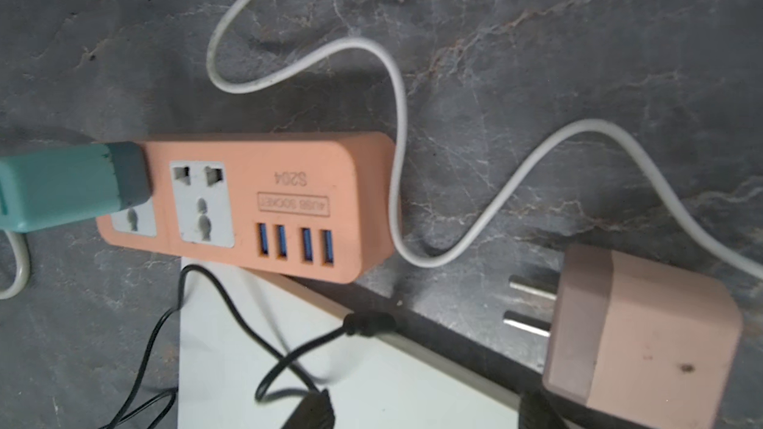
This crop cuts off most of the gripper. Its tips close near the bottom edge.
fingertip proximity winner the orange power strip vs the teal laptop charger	The orange power strip.
